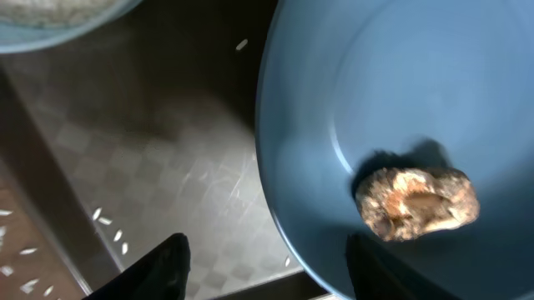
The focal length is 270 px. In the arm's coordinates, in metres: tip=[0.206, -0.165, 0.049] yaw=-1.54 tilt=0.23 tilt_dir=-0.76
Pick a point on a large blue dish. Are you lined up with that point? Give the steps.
Large blue dish: pixel (392, 73)
Where the gripper would land: (250, 182)
Error right in the picture ≈ 0.071 m
Error up in the picture ≈ 0.058 m
Picture right, in the arm's axes = (cos(yaw), sin(yaw)) = (cos(-1.54), sin(-1.54)) = (0.031, -1.000)
Picture up, in the arm's axes = (-sin(yaw), cos(yaw)) = (1.000, 0.031)
Move = error right * picture right + error up * picture up = 0.071 * (0.031, -1.000) + 0.058 * (1.000, 0.031) = (0.060, -0.069) m
Goal = tip + move = (0.206, -0.165) + (0.060, -0.069) = (0.266, -0.234) m
Distance to move = sqrt(0.060^2 + (-0.069)^2) = 0.091 m
Lined up (within 0.02 m)? 0.091 >= 0.02, so no
